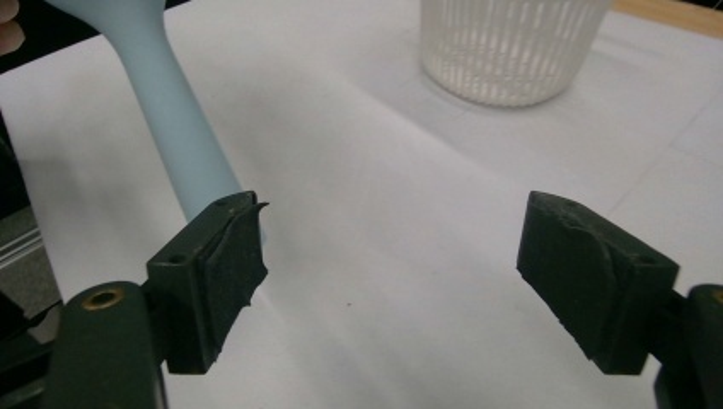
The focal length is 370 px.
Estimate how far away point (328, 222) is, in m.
0.229
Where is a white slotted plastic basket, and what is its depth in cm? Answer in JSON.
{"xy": [505, 46], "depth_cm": 23.4}
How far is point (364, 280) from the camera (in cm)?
20.3
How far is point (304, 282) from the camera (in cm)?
20.5
